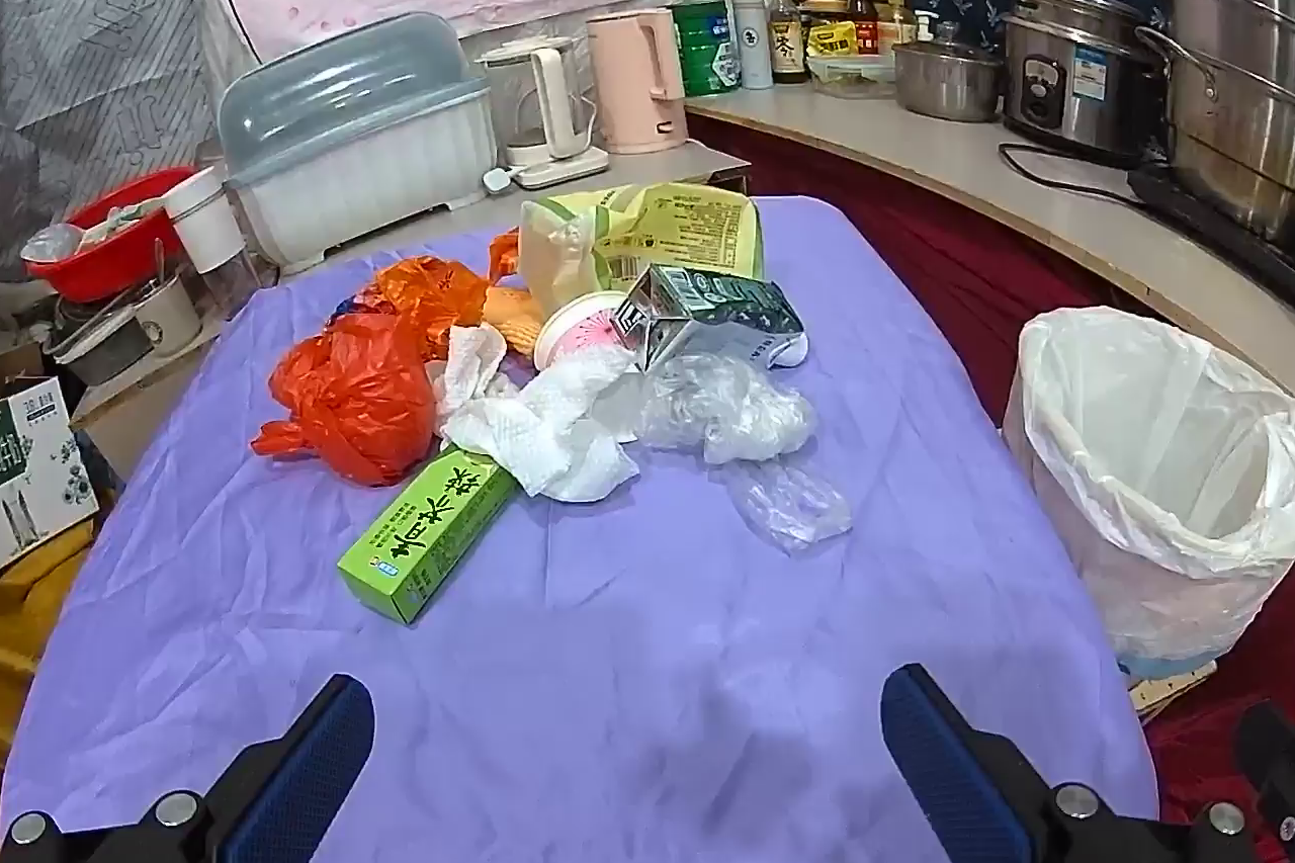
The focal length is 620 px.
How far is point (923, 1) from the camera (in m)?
0.908
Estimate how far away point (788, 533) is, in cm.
29.8
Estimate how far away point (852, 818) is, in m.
0.204
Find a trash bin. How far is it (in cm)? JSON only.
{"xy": [1128, 443], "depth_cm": 41.1}
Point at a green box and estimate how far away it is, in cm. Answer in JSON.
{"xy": [426, 530], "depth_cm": 29.6}
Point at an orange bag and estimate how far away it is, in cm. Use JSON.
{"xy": [353, 389], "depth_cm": 33.5}
